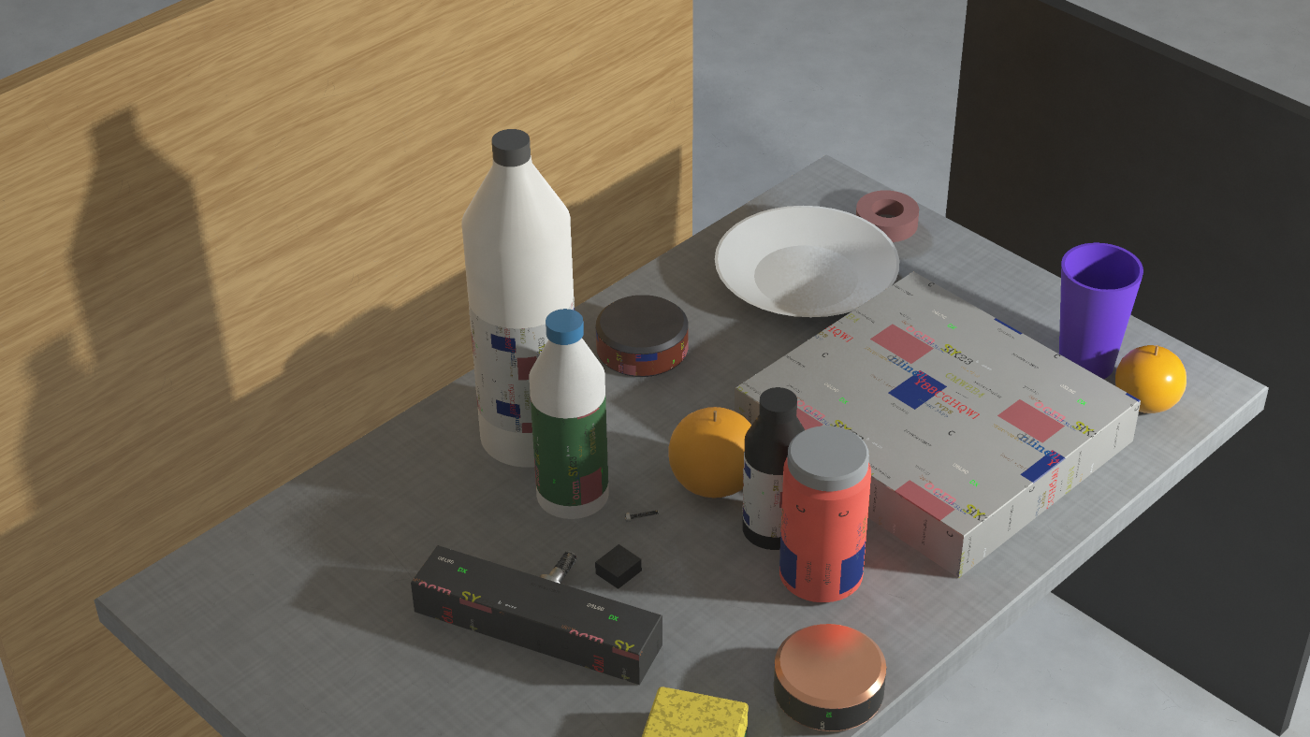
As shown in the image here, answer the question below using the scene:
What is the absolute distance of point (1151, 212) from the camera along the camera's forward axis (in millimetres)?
2169

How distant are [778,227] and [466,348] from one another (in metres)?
0.387

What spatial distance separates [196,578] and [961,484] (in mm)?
632

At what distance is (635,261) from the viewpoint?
7.672 feet

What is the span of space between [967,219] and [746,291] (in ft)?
1.742

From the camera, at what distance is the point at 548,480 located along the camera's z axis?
170.3 cm

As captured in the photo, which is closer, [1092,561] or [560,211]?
[560,211]

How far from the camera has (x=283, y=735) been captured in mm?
1548

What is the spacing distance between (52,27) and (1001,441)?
2.483m

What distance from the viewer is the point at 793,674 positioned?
154.3 centimetres

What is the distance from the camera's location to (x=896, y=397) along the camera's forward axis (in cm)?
176.5

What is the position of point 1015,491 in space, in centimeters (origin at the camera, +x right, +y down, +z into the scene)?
(29.6, 10.1, 167.4)

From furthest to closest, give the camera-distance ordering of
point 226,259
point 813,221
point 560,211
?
1. point 813,221
2. point 226,259
3. point 560,211

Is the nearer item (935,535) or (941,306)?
(935,535)

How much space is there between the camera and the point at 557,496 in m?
1.709

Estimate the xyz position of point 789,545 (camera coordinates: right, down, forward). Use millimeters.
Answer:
(106, 141, 1620)

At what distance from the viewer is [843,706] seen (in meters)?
1.524
